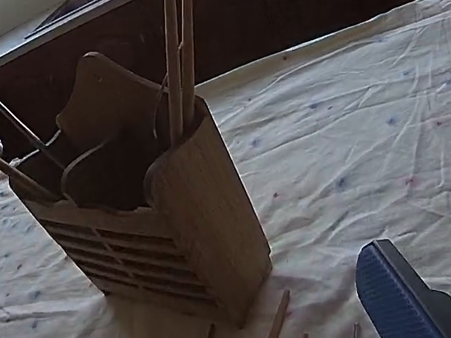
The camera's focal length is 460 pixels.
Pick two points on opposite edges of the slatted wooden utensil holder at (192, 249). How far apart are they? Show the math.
Real span: about 18.7 cm
Opposite edges: (48, 142), (269, 255)
Apparent span = sqrt((269 - 48)^2 + (255 - 142)^2) = 248 px
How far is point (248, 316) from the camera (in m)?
0.29
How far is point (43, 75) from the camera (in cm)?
148.9
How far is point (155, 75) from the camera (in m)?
1.44
